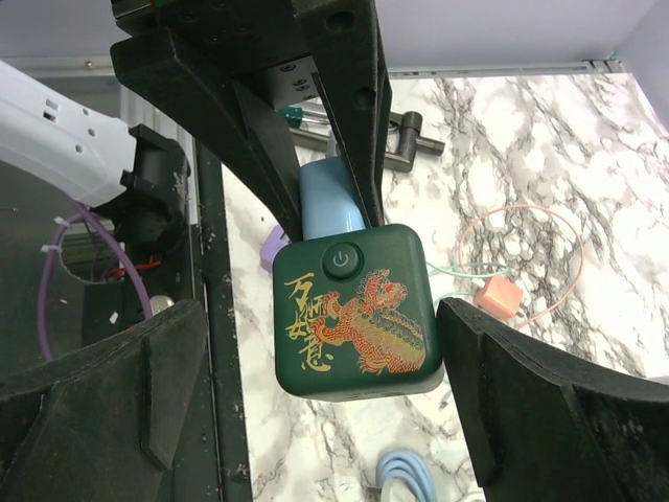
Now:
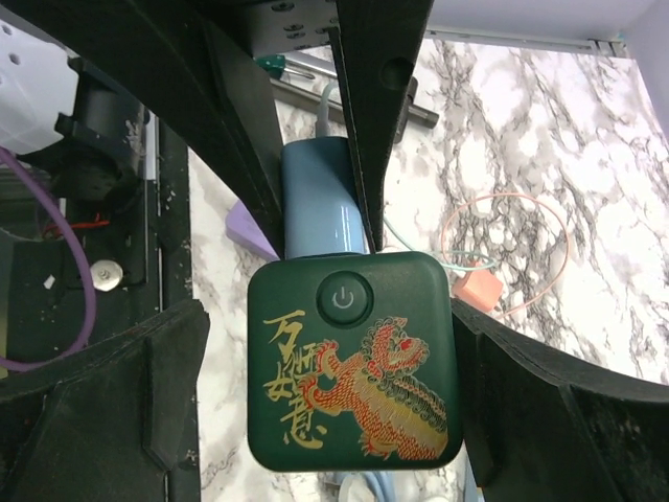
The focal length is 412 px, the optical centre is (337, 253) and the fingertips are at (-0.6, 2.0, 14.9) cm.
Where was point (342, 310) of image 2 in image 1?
[340, 267]
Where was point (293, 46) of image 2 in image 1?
[302, 97]
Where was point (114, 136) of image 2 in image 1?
[165, 185]
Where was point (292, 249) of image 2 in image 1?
[309, 237]
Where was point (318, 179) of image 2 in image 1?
[326, 187]
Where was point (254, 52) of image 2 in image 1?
[275, 105]
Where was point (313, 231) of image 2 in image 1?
[323, 223]
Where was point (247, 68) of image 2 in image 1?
[268, 115]
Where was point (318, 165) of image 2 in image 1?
[325, 178]
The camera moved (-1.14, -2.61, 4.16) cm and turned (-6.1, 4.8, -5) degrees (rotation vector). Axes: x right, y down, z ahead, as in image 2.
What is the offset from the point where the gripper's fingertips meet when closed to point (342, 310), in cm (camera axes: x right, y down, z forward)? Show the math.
In image 1: (340, 267)
Lens distortion: small
With the camera's turn undone = (340, 267) rotated by (6.1, -4.8, 5) degrees = (306, 222)
Parallax in y = 222 − 310 = -88 px
Pixels from centre = 222 − 253 = -31 px
Depth = (focal length × move down − pixels from centre × move ahead) / parallax = (412 × (-2.61) − (-31) × 4.16) / (-88) = (-1075.32 − (-128.96)) / (-88) = -946.36 / (-88) = 10.8 cm
Right of the camera = (x − centre x) × depth / focal length = (342 − 337) × 10.8 / 412 = 0.1 cm
Down from the camera = (y − centre y) × depth / focal length = (310 − 253) × 10.8 / 412 = 1.5 cm
Offset = (right, down, depth) − fingertips = (0.1, 1.5, 10.8) − (-0.6, 2.0, 14.9) = (0.7, -0.5, -4.1) cm
Between the fingers? no
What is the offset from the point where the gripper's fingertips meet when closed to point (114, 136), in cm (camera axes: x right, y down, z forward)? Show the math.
In image 1: (165, 185)
Lens distortion: small
With the camera's turn undone = (165, 185) rotated by (6.1, -4.8, 5) degrees = (127, 118)
Parallax in y = 118 − 136 = -18 px
Pixels from centre = 118 − 253 = -135 px
Depth = (focal length × move down − pixels from centre × move ahead) / parallax = (412 × (-2.61) − (-135) × 4.16) / (-18) = (-1075.32 − (-561.6)) / (-18) = -513.72 / (-18) = 28.5 cm
Right of the camera ≈ -15.6 cm
Down from the camera ≈ -8.2 cm
Offset = (right, down, depth) − fingertips = (-15.6, -8.2, 28.5) − (-0.6, 2.0, 14.9) = (-15.0, -10.2, 13.6) cm
Between the fingers? no
